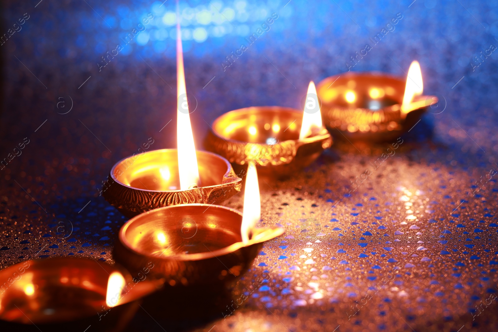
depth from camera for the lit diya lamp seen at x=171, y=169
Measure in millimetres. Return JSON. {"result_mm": 381}
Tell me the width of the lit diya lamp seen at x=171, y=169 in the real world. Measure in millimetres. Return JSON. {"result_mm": 48}
